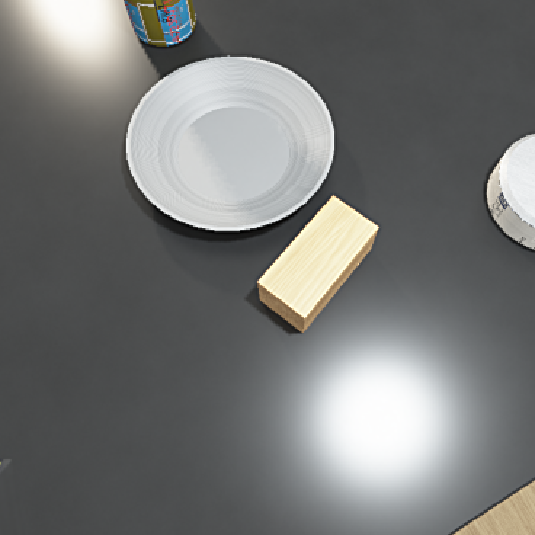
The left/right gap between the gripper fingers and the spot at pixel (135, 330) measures 12.2cm left.
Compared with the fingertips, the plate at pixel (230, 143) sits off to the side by 6.8cm left.
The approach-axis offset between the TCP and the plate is 34.4cm.
